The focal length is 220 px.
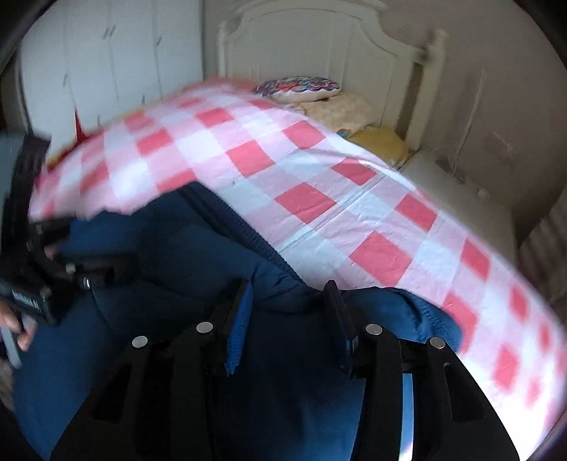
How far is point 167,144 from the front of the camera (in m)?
0.270

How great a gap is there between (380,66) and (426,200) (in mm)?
789

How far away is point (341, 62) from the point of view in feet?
2.525

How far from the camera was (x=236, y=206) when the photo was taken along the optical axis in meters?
0.254

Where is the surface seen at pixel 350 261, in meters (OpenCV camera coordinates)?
(0.066, 0.026, 0.211)

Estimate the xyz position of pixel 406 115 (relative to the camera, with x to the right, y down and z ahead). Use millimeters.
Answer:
(521, -509, 721)

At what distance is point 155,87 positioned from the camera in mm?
1376

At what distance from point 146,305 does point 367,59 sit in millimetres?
1084

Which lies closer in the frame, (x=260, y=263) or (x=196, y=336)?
(x=196, y=336)

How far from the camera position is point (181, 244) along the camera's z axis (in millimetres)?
129

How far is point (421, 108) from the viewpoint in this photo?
646mm

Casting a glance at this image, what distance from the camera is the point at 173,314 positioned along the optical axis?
0.105 m

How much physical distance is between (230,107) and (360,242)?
0.319 meters

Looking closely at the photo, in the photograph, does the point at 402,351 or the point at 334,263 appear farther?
the point at 334,263

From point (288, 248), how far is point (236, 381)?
0.145m

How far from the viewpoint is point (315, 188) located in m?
0.282

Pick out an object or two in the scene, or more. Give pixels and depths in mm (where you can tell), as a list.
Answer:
- white headboard [312, 39]
- jacket [177, 255]: 124 mm

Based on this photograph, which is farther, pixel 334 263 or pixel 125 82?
pixel 125 82
